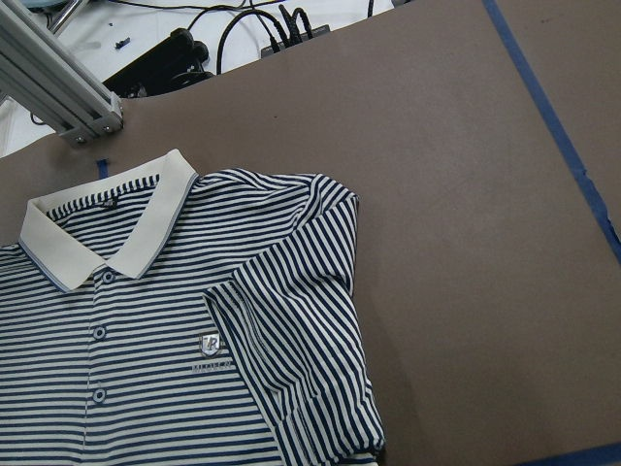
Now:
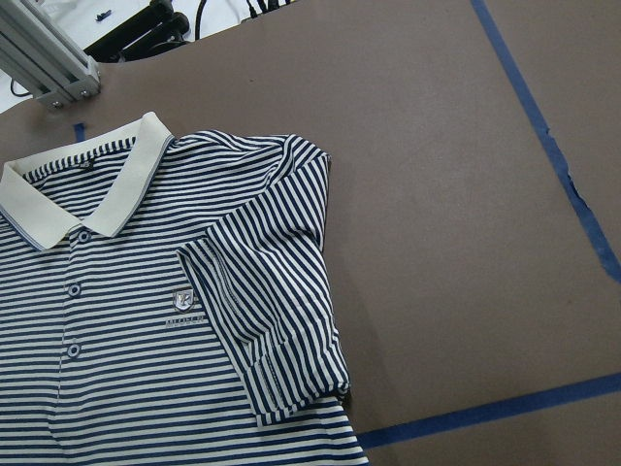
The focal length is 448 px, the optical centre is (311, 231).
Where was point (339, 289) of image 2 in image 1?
[370, 335]
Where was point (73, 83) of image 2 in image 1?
[96, 119]
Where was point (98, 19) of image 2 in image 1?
[117, 47]
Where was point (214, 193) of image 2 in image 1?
[240, 234]
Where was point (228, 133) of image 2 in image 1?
[253, 171]
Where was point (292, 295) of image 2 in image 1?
[323, 345]
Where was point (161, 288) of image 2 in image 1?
[187, 332]
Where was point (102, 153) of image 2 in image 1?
[126, 191]
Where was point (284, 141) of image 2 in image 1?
[311, 181]
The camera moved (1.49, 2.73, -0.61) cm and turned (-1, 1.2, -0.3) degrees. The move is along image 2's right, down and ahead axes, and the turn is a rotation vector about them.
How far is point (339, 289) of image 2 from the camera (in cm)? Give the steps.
Same point in image 1: (370, 335)
Lens distortion: small
Without the rotation = (370, 335) rotated by (1, -1.2, 0.3) degrees = (360, 327)
Disparity in y = 327 - 289 = 38 px
Pixels from centre = 327 - 231 = 96 px
Depth = (focal length · move down - pixels from centre · move ahead) / disparity = (448 · 2.73 - 96 · (-0.61)) / 38 = (1223.04 - (-58.56)) / 38 = 1281.6 / 38 = 33.7 cm
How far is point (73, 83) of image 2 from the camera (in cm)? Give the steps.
Same point in image 1: (96, 119)
Lens distortion: small
Without the rotation = (96, 119) rotated by (1, -1.2, 0.3) degrees = (84, 108)
Disparity in y = 108 - 83 = 25 px
Pixels from centre = 108 - 231 = -123 px
Depth = (focal length · move down - pixels from centre · move ahead) / disparity = (448 · 2.73 - (-123) · (-0.61)) / 25 = (1223.04 - 75.03) / 25 = 1148.01 / 25 = 45.9 cm
